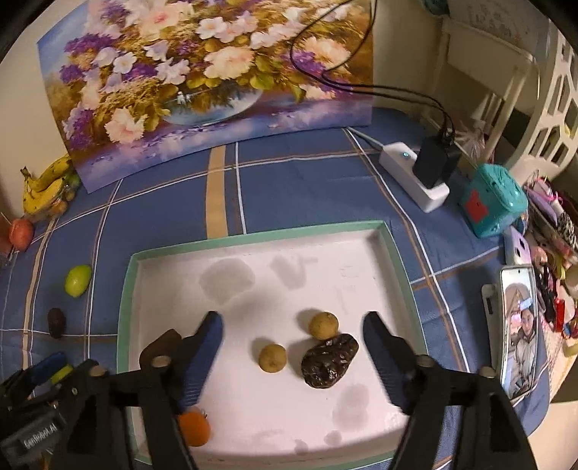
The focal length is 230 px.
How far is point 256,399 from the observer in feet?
0.555

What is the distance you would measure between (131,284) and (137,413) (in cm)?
14.5

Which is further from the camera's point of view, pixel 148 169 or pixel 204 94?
pixel 148 169

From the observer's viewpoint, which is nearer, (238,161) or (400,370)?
(400,370)

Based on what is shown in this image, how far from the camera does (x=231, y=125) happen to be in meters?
0.353

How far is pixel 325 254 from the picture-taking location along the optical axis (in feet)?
0.814

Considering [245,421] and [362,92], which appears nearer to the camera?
[245,421]

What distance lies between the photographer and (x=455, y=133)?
0.372 m

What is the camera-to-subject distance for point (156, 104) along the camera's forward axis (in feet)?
0.958

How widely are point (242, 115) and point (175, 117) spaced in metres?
0.112

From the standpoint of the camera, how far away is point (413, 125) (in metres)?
0.415

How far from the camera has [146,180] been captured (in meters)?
0.340

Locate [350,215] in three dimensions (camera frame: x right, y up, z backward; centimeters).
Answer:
(7.4, 2.5, -27.6)

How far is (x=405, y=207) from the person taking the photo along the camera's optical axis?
0.933ft

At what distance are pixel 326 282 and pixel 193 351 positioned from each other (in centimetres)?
17.3

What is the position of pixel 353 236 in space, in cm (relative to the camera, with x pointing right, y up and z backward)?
(7.2, -0.1, -25.2)

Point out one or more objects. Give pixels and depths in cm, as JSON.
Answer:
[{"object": "dark wrinkled fruit", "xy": [327, 359], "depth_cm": 16.2}]

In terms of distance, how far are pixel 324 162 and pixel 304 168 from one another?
34 mm
